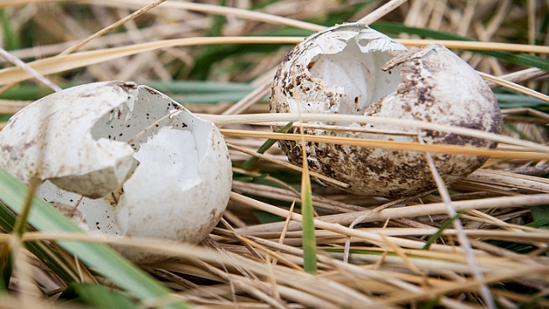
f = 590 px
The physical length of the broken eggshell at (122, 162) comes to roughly 52 mm.
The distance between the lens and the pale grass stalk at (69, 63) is 179 mm.
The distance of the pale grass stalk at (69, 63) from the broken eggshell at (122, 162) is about 62 mm.
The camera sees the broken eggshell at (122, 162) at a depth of 128 mm.
